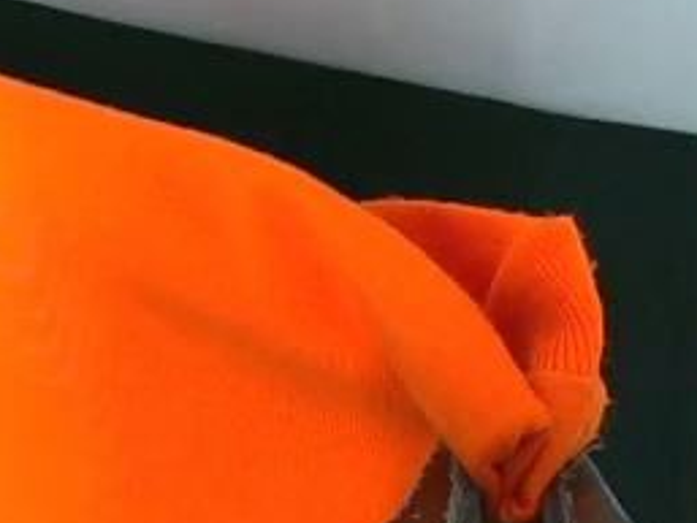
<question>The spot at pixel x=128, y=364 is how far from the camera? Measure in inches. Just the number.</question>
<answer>8.1</answer>
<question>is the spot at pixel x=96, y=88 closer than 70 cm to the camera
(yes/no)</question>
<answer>yes</answer>
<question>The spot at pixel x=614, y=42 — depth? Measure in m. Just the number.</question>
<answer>0.312</answer>
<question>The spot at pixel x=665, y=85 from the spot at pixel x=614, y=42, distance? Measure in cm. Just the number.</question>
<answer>3.4</answer>
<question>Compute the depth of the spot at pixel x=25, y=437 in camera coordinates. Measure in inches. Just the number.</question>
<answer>8.3</answer>
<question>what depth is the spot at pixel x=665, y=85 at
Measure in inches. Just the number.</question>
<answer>13.2</answer>
